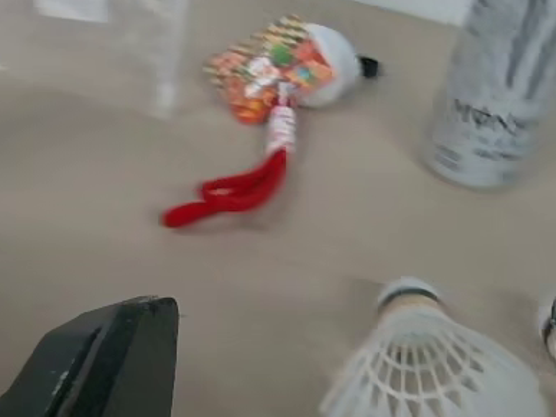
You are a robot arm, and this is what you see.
For my depth test, please say which of the white shuttlecock at column 424, row 390 and the surface at column 308, row 29 is the farther object.
[1] the surface at column 308, row 29
[2] the white shuttlecock at column 424, row 390
Answer: 1
What is the depth value of the surface at column 341, row 363?
[1] 11.8 cm
[2] 20.3 cm
[3] 6.9 cm
Answer: 2
What distance is the surface at column 480, row 416 from the camera at?
[1] 28.4 cm
[2] 19.0 cm
Answer: 2
